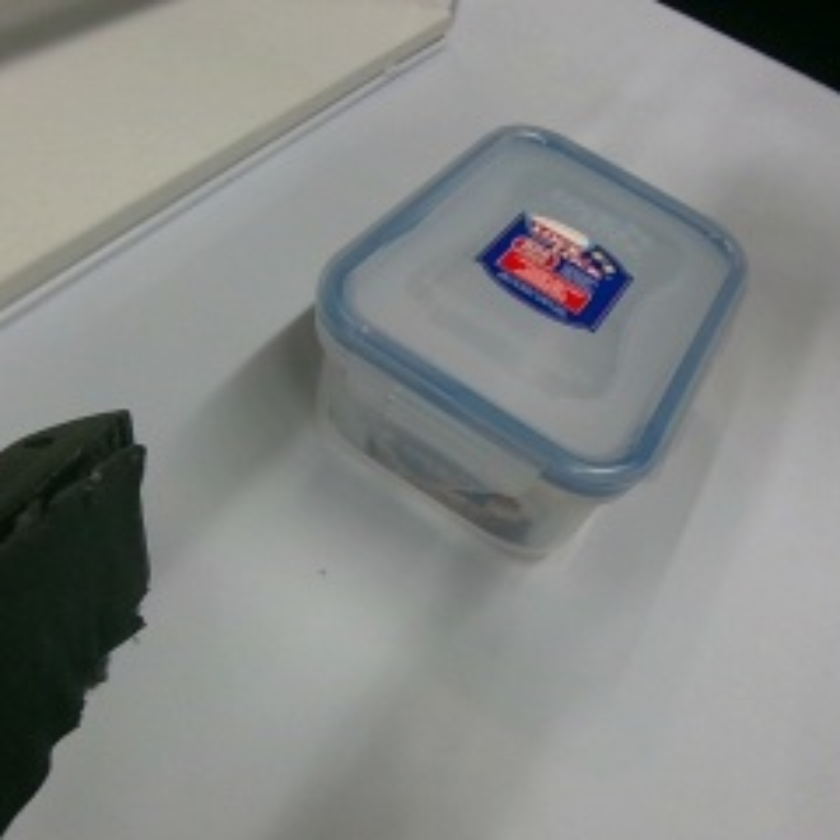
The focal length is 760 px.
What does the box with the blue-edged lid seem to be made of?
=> It seems to be made of clear plastic.
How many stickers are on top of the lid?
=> Just one
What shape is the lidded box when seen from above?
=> It is roughly a square with rounded corners.
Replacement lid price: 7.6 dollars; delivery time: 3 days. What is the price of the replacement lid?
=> The replacement lid costs 7.6 dollars.
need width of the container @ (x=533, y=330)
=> 0.090 m.
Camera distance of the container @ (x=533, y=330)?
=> 0.189 m.
